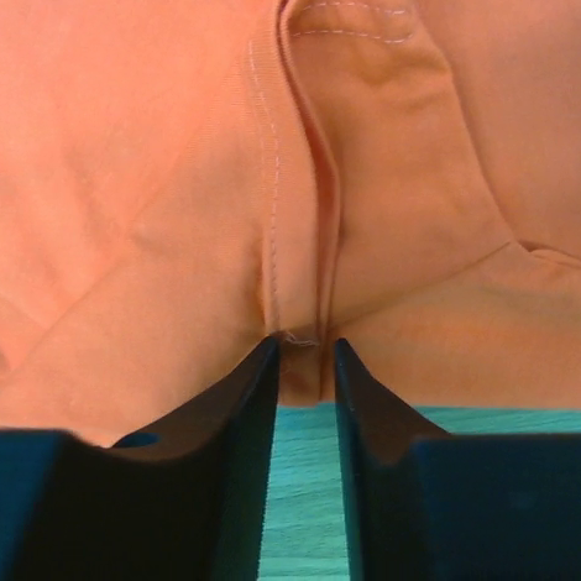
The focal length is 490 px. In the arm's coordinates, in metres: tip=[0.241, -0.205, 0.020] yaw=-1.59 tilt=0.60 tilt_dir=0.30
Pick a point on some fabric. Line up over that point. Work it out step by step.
Fabric: at (459, 179)
Going straight down, the gripper lands at: (305, 343)
Error right in the image ≈ 0.042 m
Error up in the image ≈ 0.051 m
Image right, in the arm's axes = (cos(yaw), sin(yaw)) = (cos(-1.59), sin(-1.59)) = (-0.019, -1.000)
Image up, in the arm's axes = (-sin(yaw), cos(yaw)) = (1.000, -0.019)
Move = error right × image right + error up × image up = 0.042 × (-0.019, -1.000) + 0.051 × (1.000, -0.019) = (0.050, -0.043) m
New position = tip + move = (0.241, -0.205) + (0.050, -0.043) = (0.291, -0.248) m
Distance to move = √(0.050² + (-0.043)²) = 0.066 m
Lined up before moving (within 0.02 m)? 0.066 ≥ 0.02, so no
